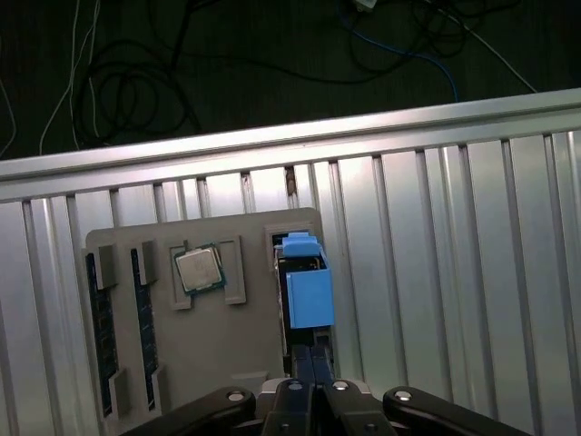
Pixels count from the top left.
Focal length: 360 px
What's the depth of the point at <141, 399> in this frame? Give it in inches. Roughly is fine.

That's 12 inches.

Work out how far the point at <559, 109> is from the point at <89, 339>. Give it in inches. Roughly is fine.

My estimate is 19 inches.

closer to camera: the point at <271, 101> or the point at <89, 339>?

The point at <89, 339>, I think.

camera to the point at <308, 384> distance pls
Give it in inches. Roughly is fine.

I'd say 5 inches.

